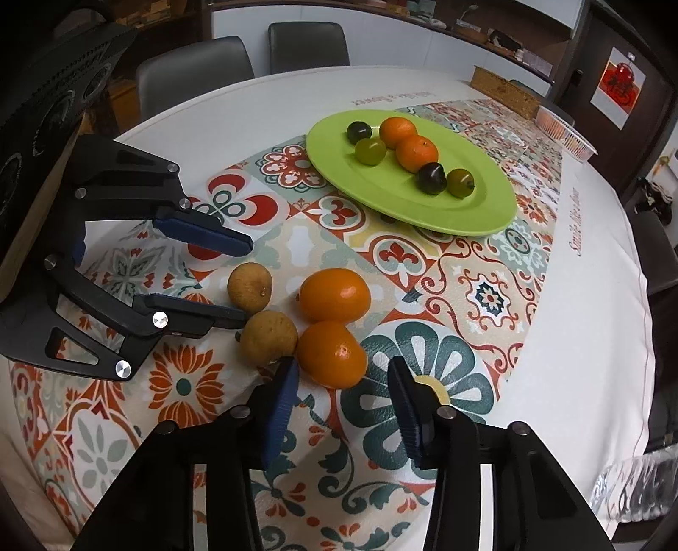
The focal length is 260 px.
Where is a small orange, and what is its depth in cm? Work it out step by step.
Location: (330, 354)
Endpoints: (305, 330), (357, 382)
Size in pixels = sqrt((357 - 305)^2 + (382 - 330)^2) = 74 px
Actual size ≈ 3.4 cm
Distance = focal length * actual size / size in pixels = 260 * 3.4 / 74 = 11.9 cm
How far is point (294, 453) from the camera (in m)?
0.111
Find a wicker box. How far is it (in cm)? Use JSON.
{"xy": [521, 102], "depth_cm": 54.6}
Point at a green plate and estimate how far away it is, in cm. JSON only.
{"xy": [387, 188], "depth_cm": 20.7}
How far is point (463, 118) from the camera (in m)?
0.378
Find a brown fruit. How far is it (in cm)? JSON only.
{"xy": [250, 282], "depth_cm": 12.9}
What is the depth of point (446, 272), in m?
0.177
